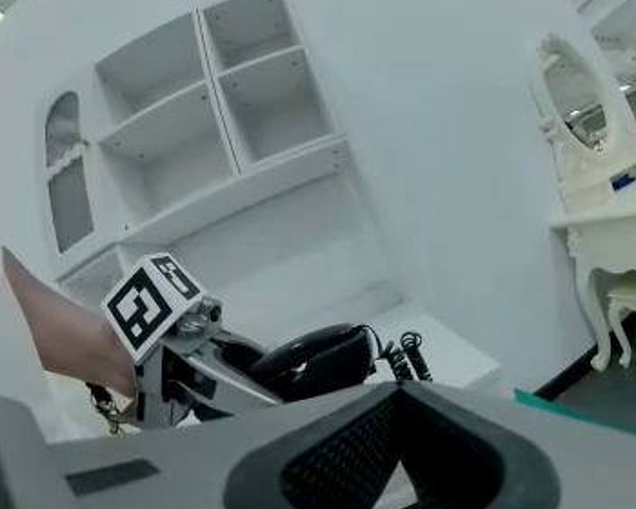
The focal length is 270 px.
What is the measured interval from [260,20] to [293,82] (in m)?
0.292

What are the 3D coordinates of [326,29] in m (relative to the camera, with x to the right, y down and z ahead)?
(-0.023, -0.857, 0.894)

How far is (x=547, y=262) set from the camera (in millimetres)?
835

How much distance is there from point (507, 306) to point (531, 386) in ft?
1.285

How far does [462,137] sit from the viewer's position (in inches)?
33.79

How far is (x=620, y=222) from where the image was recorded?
0.510 meters

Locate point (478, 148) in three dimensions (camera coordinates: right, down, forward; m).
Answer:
(0.579, -0.403, 0.853)

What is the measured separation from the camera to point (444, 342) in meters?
0.462

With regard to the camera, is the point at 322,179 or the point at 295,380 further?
the point at 322,179

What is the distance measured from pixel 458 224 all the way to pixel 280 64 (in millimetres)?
773

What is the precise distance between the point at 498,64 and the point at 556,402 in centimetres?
151.4

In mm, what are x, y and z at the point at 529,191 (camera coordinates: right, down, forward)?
(809, -246, 837)

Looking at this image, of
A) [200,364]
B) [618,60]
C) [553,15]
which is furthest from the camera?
[618,60]

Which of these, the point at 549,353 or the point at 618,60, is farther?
the point at 618,60

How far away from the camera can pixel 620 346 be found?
2.396 ft

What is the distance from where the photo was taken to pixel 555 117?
777mm

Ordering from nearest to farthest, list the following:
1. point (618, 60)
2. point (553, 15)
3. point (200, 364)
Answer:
1. point (200, 364)
2. point (553, 15)
3. point (618, 60)

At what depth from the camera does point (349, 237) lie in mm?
897

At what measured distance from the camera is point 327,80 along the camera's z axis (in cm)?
67.3

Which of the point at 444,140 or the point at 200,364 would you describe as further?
the point at 444,140

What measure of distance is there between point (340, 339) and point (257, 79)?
802mm

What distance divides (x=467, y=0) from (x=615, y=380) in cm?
185.5

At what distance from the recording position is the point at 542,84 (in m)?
0.783
